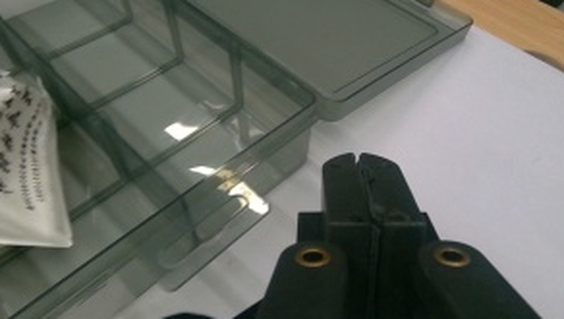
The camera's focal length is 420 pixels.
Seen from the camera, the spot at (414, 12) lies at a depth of 26 centimetres.
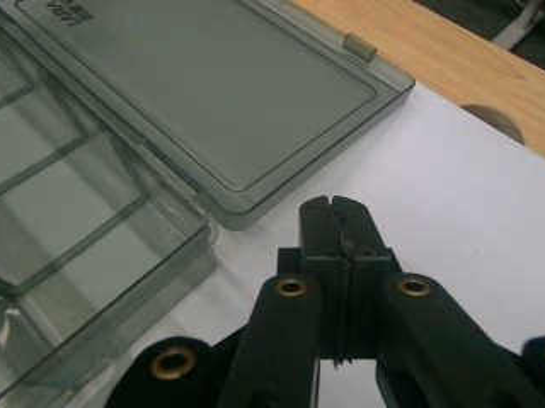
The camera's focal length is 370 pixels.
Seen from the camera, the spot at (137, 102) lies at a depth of 20 centimetres.
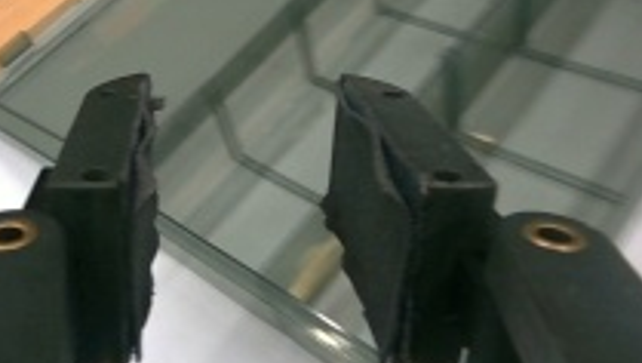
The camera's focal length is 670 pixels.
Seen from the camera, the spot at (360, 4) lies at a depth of 29 centimetres.
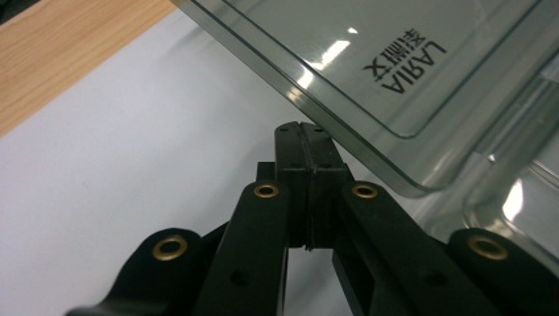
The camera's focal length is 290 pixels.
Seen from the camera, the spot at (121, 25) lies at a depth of 17 centimetres.
